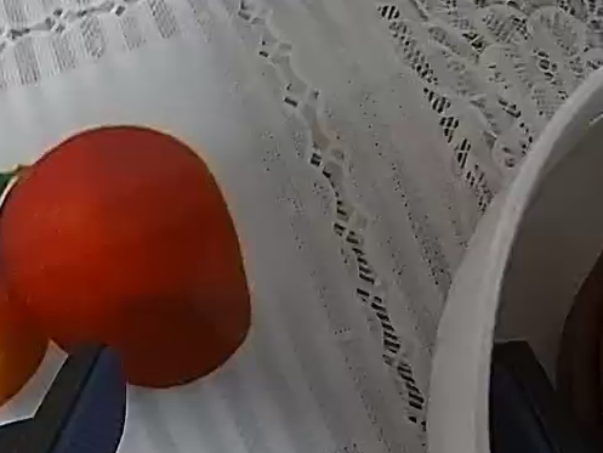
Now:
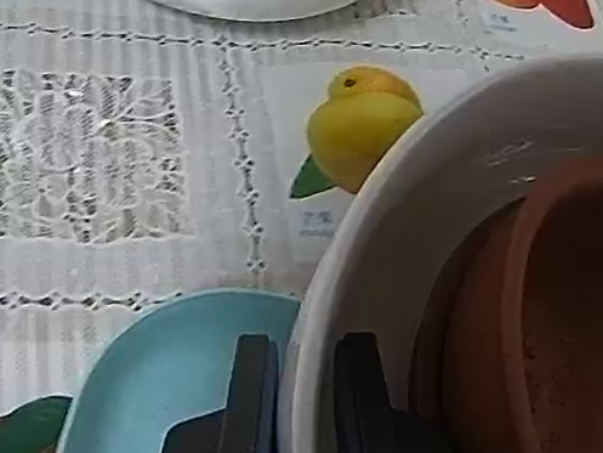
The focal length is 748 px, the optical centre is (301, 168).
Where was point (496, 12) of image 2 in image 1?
out of view
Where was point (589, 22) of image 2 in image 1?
out of view
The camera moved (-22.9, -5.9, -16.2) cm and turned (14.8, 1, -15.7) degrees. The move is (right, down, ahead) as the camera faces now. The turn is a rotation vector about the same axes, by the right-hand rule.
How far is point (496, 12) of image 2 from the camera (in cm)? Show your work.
Match in image 1: out of view, so can't triangulate
Depth ≈ 37.6 cm
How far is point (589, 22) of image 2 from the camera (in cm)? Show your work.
Match in image 1: out of view, so can't triangulate
Depth ≈ 40.4 cm
